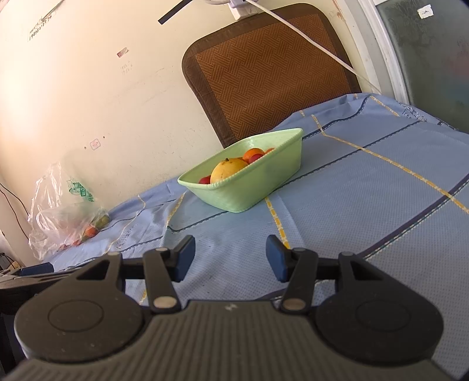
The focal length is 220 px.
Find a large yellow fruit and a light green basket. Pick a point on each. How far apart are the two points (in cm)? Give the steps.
Large yellow fruit: pixel (228, 167), depth ≈ 28.1 cm
Light green basket: pixel (243, 189), depth ≈ 26.0 cm
Offset across the image ≈ 3.3 cm
Depth offset = 28.1 - 26.0 = 2.1 cm
Straight-line distance = √(offset across the image² + depth offset²) = √(3.3² + 2.1²) = 3.9 cm
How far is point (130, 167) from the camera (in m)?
0.560
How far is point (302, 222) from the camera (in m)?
0.206
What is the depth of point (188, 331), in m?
0.045
